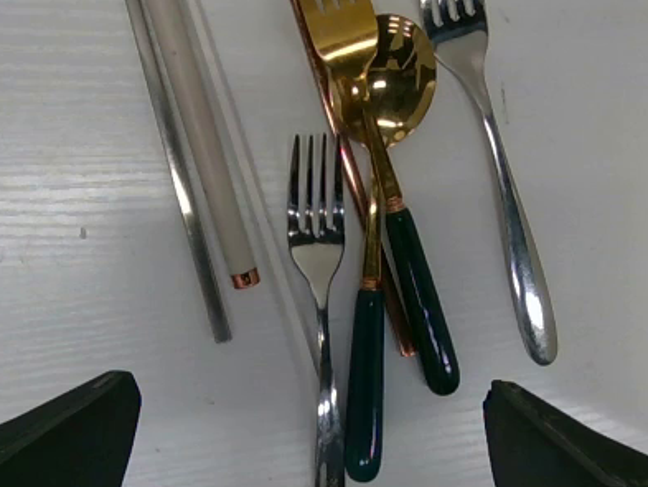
Input: To guard the grey chopstick at pixel [177, 165] against a sideways collision with the teal-handled gold fork at pixel [333, 9], on which side of the grey chopstick at pixel [177, 165] should a bumper go, right or left?
Output: Right
Input: If you stuck a marker halfway between the copper chopstick at pixel [305, 38] and the larger silver fork at pixel [498, 165], which side of the marker would the larger silver fork at pixel [498, 165] be on, right or left?
Output: Right
Input: If someone at the camera is told to take the leftmost of the two, which do they pick, the teal-handled gold spoon at pixel [396, 75] or the white chopstick at pixel [246, 154]?
Output: The white chopstick
Input: Panning which way, left or right, would carry the larger silver fork at pixel [498, 165] out of view before it ever reaches the centre?
Output: Left
